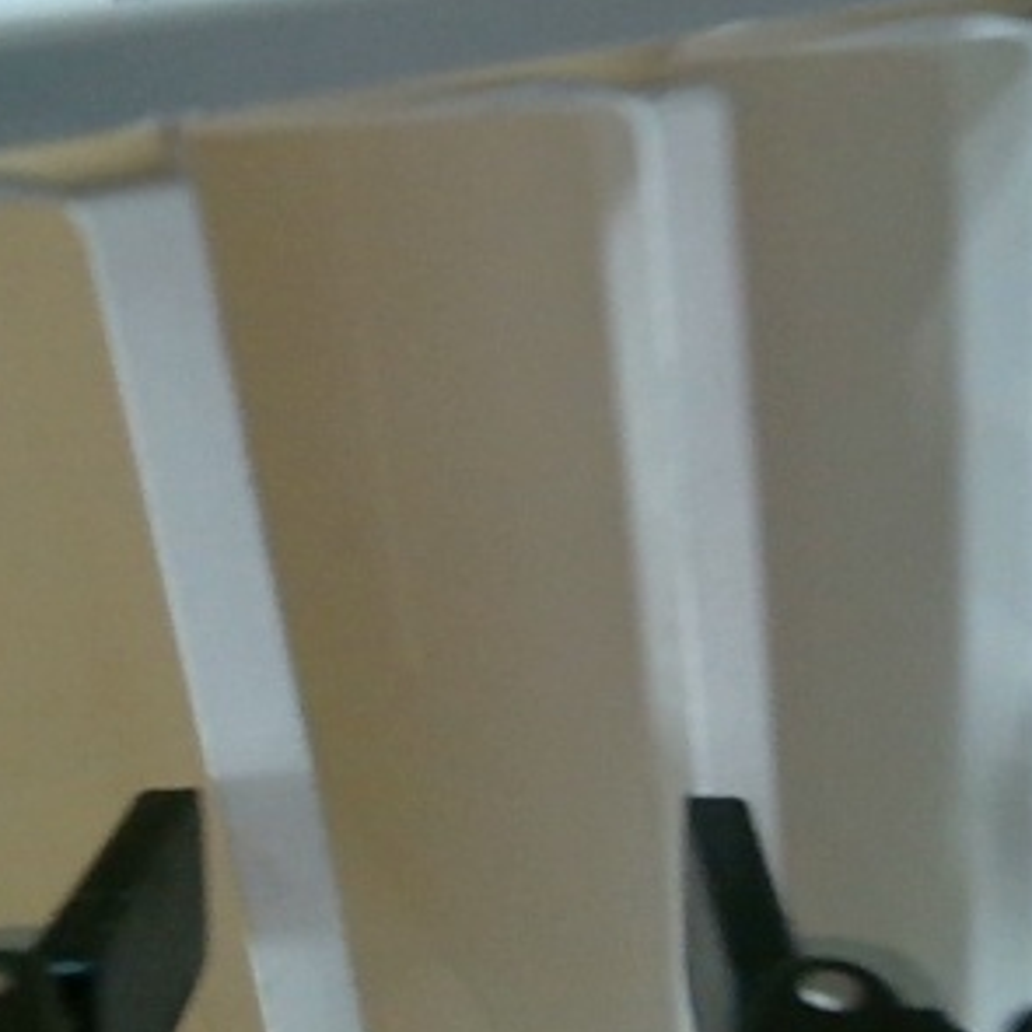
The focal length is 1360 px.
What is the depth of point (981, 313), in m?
0.224
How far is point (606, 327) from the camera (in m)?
0.196
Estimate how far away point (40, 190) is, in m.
0.134
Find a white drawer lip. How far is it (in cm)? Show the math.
Location: (232, 697)
Edge pixels: (195, 721), (297, 698)
Size in pixels = sqrt((297 - 195)**2 + (721 - 698)**2) = 105 px
Physical size ~ 1.2 cm
Depth = focal length * physical size / size in pixels = 1360 * 1.2 / 105 = 15.5 cm
